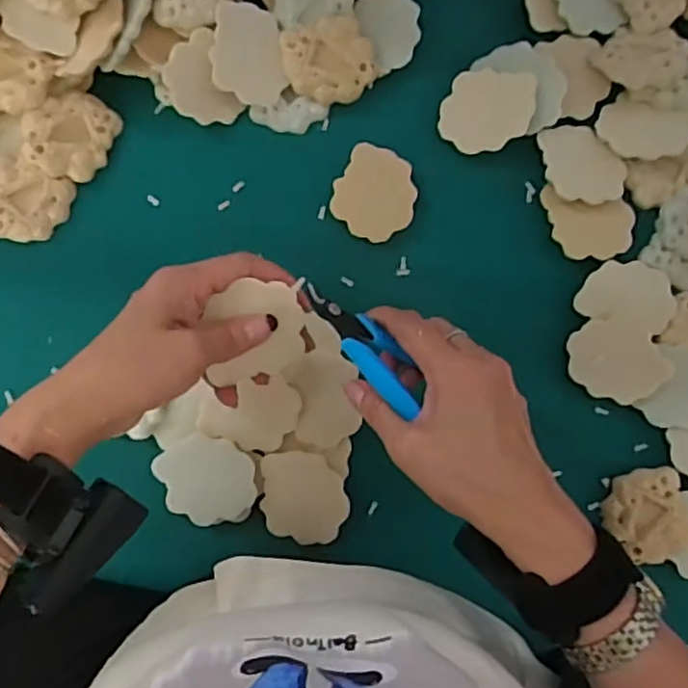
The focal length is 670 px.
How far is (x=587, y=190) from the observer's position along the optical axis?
47.1 cm

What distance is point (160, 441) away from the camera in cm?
44.9

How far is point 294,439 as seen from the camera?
0.45m

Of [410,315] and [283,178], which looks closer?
[410,315]

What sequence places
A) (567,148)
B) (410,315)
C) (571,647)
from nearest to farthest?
(571,647), (410,315), (567,148)

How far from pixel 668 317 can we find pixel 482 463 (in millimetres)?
237

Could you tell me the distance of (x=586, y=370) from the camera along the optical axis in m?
0.48

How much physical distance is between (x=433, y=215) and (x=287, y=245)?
106 millimetres

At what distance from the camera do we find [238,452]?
0.45 m

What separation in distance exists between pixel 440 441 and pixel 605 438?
0.21 metres

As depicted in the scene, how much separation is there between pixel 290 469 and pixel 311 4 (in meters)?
0.32

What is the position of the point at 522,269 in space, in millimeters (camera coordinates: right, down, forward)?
(125, -52, 479)

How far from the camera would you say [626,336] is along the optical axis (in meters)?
0.47

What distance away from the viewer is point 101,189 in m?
0.47

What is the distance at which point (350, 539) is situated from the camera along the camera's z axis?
0.45 m

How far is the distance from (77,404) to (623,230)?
1.234ft

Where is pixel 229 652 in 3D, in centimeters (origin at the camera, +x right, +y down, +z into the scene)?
(-4.5, 12.3, 26.3)

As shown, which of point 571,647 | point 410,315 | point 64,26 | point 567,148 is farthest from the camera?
point 567,148

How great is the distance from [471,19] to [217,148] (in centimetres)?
20.5

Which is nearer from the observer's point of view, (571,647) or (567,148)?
(571,647)

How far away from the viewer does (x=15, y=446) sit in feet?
0.96

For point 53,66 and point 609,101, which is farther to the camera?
point 609,101

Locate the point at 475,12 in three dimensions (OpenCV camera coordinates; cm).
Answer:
(9.4, -23.9, 49.0)
